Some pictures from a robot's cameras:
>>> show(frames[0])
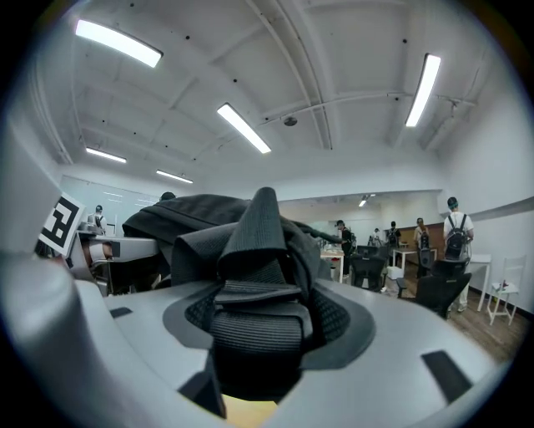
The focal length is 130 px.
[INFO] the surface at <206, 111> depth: 6.7 feet
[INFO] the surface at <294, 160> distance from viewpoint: 10.8 feet
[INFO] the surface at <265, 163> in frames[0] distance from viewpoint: 12.2 feet
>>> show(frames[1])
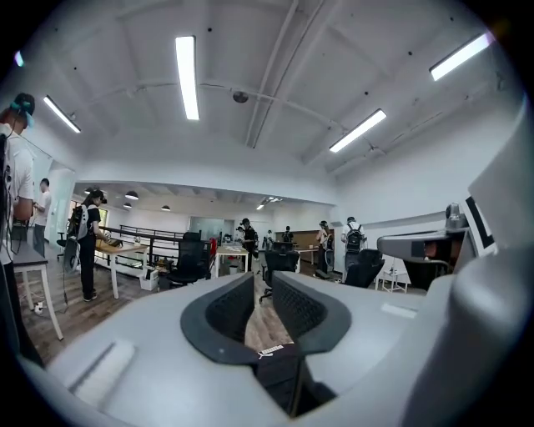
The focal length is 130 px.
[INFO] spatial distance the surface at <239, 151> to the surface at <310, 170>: 6.9 feet
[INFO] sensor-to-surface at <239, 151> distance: 9.7 feet
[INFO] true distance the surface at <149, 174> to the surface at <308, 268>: 17.9 feet
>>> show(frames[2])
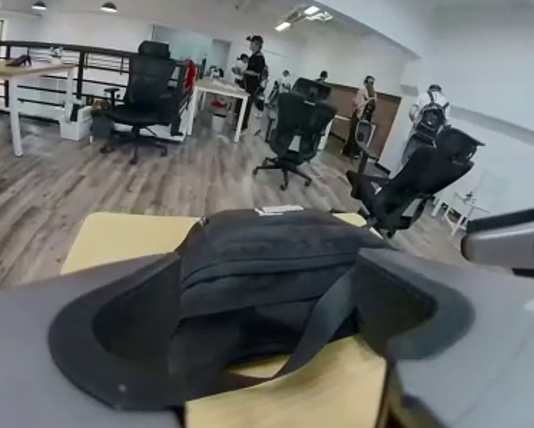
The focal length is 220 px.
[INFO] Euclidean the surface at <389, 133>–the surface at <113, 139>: 14.4 feet
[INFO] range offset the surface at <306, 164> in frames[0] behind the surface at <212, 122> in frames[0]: 2.4 feet
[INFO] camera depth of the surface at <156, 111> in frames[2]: 6.3 feet
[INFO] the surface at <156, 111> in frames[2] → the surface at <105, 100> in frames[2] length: 2.9 feet
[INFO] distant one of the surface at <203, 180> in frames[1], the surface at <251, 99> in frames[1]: the surface at <203, 180> in frames[1]
